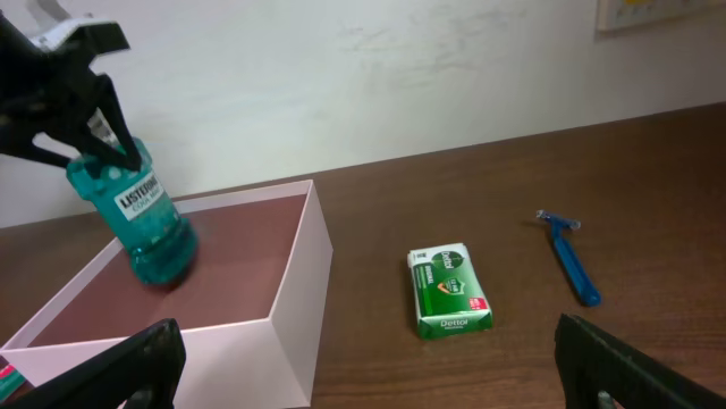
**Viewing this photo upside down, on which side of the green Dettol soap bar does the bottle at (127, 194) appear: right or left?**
right

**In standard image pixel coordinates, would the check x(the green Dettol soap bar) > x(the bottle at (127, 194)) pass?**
yes

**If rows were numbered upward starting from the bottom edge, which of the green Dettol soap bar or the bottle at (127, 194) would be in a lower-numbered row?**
the green Dettol soap bar

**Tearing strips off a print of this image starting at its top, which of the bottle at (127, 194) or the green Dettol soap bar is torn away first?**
the bottle

